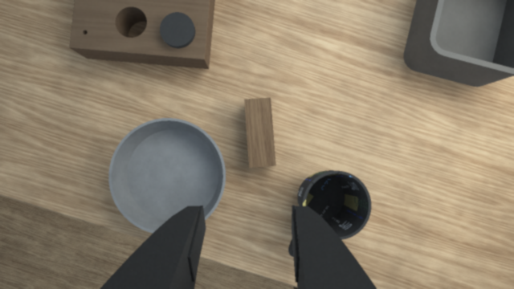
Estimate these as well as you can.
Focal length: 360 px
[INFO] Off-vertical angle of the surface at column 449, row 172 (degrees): 90 degrees
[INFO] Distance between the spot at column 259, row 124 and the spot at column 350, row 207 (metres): 0.150 meters
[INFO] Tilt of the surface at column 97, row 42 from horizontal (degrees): 0 degrees
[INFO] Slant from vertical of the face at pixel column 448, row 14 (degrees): 90 degrees
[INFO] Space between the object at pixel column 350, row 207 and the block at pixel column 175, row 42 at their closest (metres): 0.186 meters
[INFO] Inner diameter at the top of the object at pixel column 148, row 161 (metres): 0.132 meters
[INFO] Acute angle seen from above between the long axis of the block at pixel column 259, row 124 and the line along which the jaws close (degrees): 86 degrees
